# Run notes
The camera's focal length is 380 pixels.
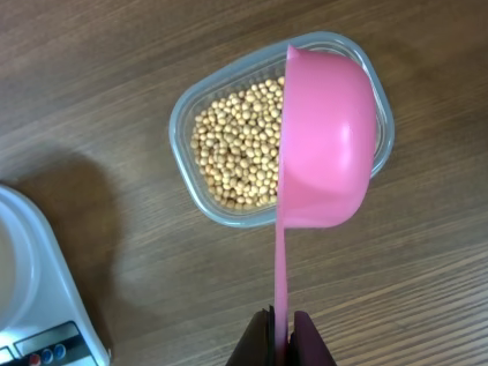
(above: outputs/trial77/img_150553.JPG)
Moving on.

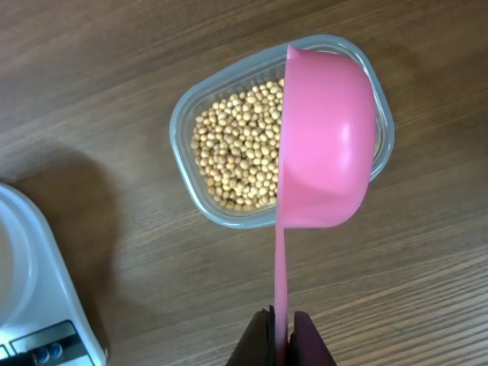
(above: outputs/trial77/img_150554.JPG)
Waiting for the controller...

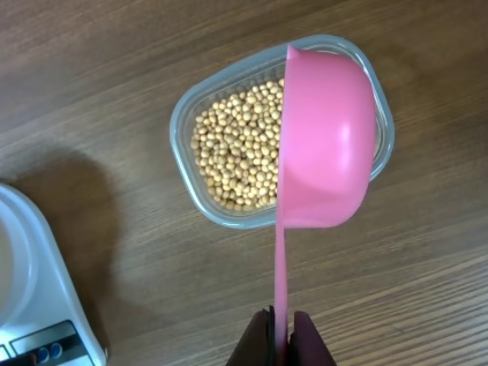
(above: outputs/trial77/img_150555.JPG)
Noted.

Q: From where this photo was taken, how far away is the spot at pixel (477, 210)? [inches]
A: Approximately 12.4 in
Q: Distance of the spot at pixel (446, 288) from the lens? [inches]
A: Approximately 12.6 in
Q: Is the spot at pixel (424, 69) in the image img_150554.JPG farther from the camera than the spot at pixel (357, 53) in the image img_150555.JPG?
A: Yes
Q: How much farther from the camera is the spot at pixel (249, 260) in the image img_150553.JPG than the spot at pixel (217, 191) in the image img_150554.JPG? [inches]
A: 2.3 in
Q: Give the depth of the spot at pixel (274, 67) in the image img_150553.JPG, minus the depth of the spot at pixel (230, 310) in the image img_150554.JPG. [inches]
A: -2.7 in
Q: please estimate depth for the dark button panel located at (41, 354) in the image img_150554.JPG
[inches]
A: Approximately 14.6 in
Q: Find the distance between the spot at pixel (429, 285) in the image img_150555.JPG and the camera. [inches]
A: Approximately 12.7 in
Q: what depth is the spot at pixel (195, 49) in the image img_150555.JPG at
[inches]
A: Approximately 14.2 in
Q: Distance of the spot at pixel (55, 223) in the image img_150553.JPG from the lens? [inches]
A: Approximately 15.3 in
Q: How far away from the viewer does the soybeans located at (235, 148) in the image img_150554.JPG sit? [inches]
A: Approximately 11.5 in
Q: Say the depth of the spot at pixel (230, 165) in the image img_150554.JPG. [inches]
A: Approximately 11.5 in
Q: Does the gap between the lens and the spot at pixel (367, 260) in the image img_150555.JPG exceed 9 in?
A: Yes
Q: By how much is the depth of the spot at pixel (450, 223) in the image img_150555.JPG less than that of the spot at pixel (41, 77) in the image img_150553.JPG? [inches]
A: 2.8 in
